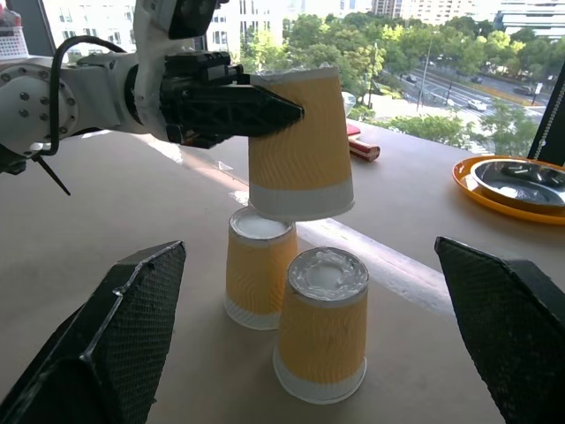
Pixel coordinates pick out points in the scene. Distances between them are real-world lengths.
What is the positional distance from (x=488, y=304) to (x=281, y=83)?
165mm

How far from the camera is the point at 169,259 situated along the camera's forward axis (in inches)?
3.54

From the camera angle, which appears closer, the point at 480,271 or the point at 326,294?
the point at 480,271

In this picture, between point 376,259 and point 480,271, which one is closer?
point 480,271

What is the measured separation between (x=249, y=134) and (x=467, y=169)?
0.43 metres

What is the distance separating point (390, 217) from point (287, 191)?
24.4 cm

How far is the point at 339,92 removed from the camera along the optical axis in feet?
0.71

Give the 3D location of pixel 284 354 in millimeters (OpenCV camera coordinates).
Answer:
(5, 96, 239)

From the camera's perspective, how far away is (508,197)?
438 millimetres

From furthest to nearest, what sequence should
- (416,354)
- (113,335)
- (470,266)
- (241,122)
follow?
(416,354)
(241,122)
(470,266)
(113,335)

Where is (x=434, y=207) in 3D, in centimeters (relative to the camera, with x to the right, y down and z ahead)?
(20.4, -0.8, 45.3)

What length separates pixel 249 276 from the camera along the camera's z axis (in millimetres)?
274

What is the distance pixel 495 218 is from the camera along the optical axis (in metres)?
0.43

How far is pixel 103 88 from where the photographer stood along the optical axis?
0.850 ft

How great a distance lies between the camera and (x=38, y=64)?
0.824 feet

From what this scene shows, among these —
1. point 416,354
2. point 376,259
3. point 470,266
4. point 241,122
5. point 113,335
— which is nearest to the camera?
point 113,335

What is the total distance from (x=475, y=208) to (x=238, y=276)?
341mm

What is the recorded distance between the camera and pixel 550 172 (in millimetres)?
487

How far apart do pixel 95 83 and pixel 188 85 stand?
8.9 cm

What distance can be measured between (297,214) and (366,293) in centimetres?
6.6

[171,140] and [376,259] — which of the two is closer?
[171,140]

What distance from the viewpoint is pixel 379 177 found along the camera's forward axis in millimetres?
534

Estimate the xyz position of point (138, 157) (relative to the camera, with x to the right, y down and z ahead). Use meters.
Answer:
(-0.241, -0.097, 0.608)
